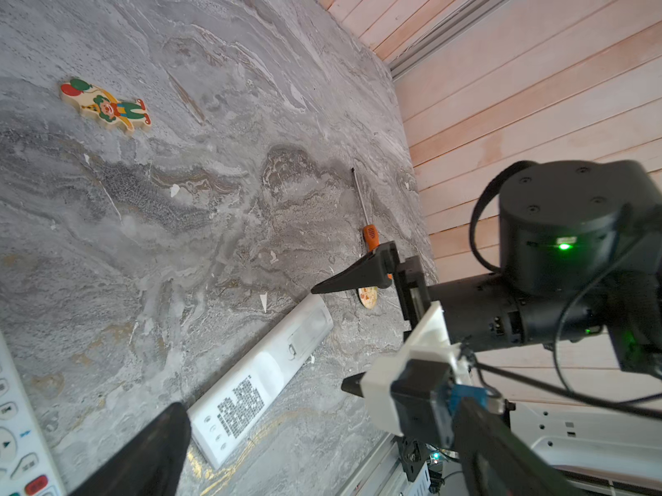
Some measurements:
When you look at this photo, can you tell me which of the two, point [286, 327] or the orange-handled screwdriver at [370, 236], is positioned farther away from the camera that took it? orange-handled screwdriver at [370, 236]
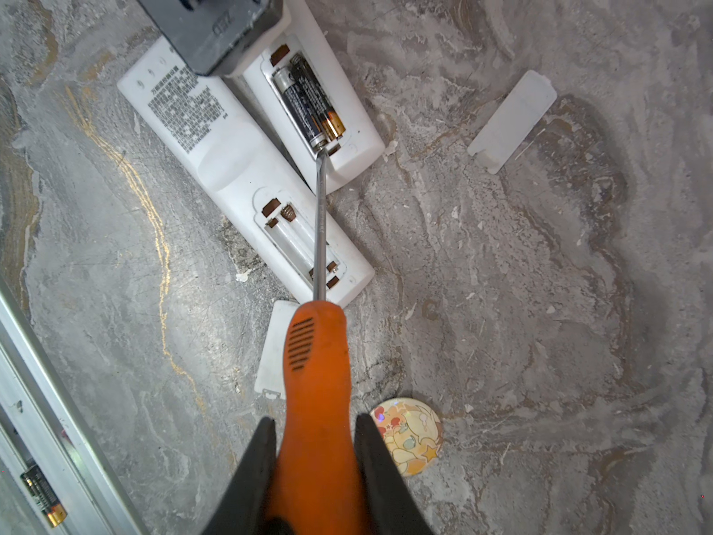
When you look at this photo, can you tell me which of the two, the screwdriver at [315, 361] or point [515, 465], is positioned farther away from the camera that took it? point [515, 465]
